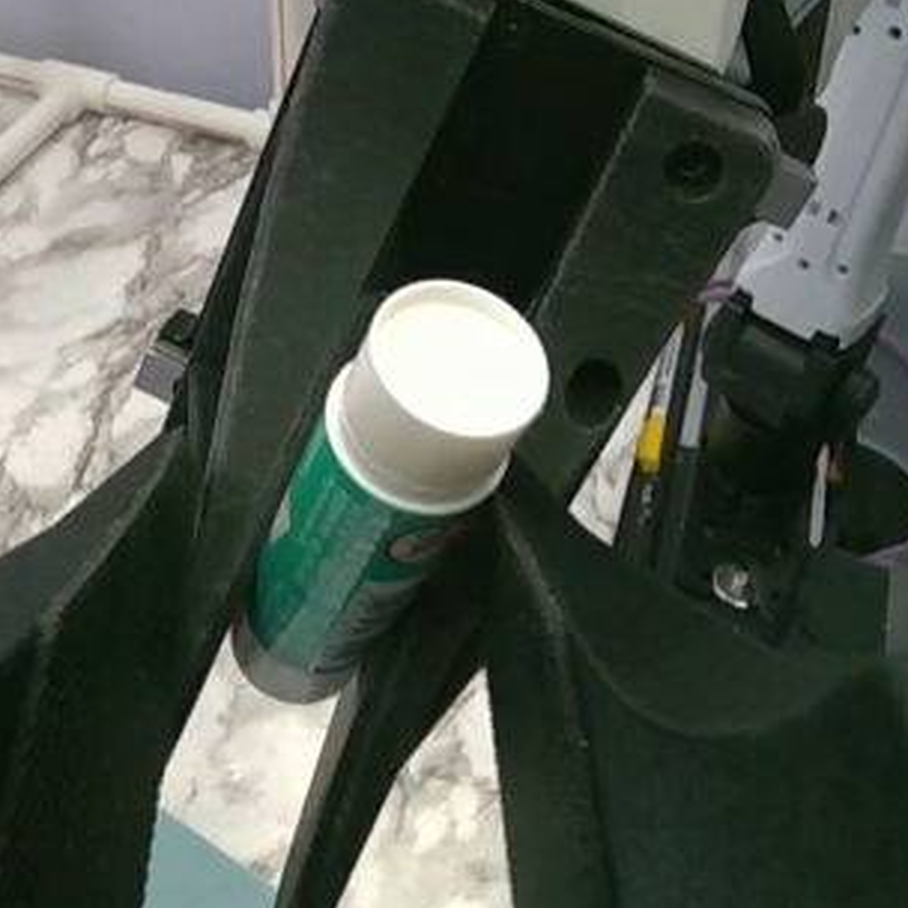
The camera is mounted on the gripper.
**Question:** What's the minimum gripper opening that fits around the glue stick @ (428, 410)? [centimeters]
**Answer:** To fit around the glue stick @ (428, 410), the fingers should spread 1.8 centimeters.

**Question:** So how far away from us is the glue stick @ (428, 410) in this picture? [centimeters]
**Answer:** The glue stick @ (428, 410) appears at a camera distance of 10.6 centimeters.

